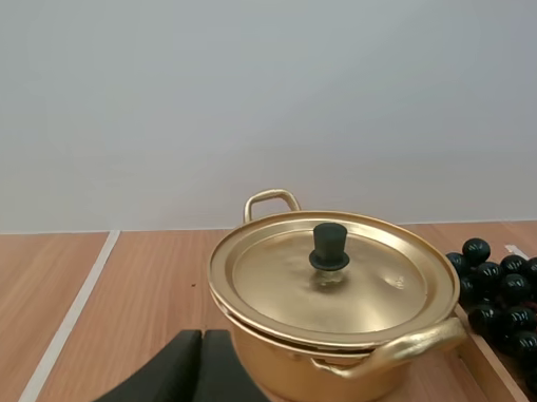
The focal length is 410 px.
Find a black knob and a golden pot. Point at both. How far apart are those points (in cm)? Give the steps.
Black knob: pixel (328, 257), depth ≈ 27.8 cm
Golden pot: pixel (332, 299), depth ≈ 25.5 cm
Difference in the image plane ≈ 2.5 cm
Depth difference = 27.8 − 25.5 = 2.3 cm
Distance = √(difference in the image plane² + depth difference²) = √(2.5² + 2.3²) = 3.4 cm
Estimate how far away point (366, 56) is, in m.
0.41
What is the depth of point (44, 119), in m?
0.43
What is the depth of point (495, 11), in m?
0.39
